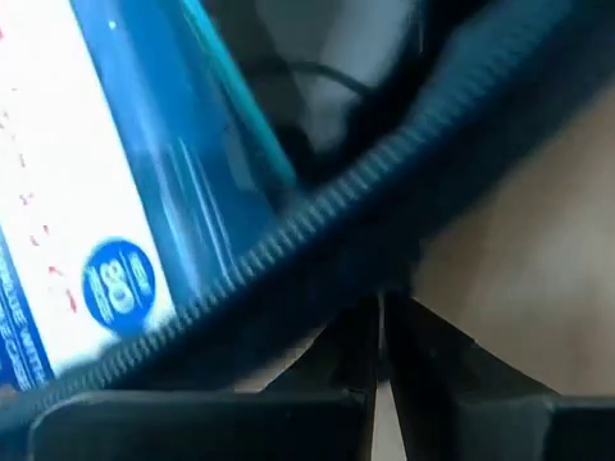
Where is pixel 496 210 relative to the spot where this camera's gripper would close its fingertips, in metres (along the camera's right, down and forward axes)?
(0.041, -0.027, 0.020)

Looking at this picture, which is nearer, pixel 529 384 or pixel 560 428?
pixel 560 428

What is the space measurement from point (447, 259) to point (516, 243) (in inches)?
0.85

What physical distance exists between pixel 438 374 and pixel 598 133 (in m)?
0.101

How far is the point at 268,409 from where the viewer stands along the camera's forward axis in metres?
0.034

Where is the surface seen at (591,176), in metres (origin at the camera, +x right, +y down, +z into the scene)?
(0.084, -0.016, 0.116)

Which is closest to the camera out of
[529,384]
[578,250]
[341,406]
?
[341,406]

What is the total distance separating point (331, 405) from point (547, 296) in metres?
0.108

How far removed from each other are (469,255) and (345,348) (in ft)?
0.251

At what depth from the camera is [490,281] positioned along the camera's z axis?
0.411 ft

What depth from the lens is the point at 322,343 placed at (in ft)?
0.236

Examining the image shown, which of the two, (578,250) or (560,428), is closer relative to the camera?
(560,428)

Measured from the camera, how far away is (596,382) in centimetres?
10.7

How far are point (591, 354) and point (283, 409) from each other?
0.112 m

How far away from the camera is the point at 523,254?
0.400ft

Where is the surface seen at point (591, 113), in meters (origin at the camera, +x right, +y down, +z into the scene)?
(0.086, -0.036, 0.119)

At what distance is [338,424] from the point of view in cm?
3.4

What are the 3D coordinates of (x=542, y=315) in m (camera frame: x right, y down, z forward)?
(0.069, 0.025, 0.116)

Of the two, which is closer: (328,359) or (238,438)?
(238,438)

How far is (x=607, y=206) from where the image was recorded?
0.113 metres

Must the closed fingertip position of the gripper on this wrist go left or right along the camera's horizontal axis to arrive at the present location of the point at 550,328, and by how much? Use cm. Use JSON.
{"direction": "right", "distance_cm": 5.2}

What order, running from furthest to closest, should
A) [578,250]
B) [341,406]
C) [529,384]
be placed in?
[578,250] > [529,384] > [341,406]

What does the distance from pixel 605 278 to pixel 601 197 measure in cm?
2.4

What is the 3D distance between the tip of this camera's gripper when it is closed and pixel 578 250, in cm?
6.2

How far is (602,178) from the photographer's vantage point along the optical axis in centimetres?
11.4

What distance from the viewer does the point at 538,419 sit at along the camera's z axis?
3.7 centimetres
